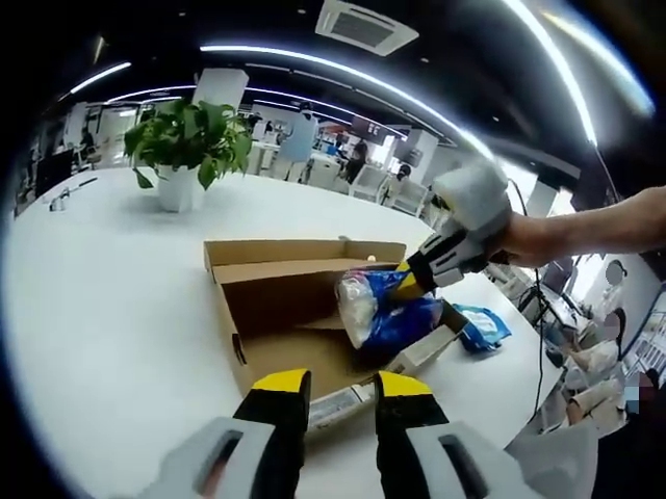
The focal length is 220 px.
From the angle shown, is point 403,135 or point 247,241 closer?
point 247,241

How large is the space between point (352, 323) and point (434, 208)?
11.361 feet

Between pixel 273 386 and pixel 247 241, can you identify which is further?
pixel 247 241

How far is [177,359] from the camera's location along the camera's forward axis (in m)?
0.181

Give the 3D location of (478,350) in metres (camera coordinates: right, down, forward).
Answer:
(0.281, 0.166, 0.371)

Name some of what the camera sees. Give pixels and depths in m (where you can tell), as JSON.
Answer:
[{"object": "box", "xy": [281, 296], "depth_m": 0.246}, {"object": "potted plant", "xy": [186, 139], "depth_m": 0.301}, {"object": "white table", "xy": [95, 301]}, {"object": "soft pack", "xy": [381, 306], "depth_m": 0.254}]

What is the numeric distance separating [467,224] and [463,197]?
29mm

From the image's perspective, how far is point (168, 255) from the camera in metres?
0.305

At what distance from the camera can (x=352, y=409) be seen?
186 millimetres

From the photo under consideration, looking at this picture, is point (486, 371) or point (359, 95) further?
point (359, 95)

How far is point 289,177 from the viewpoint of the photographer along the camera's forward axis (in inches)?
102.56

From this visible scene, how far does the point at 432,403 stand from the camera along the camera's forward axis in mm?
67

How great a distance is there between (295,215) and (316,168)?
249.2cm

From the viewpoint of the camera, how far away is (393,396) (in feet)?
0.250

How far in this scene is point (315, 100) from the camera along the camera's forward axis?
14.811 ft

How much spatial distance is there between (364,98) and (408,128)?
1543mm

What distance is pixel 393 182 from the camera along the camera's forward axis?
3.078 m

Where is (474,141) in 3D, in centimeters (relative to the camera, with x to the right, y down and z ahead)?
(287.2, -283.1, 355.1)
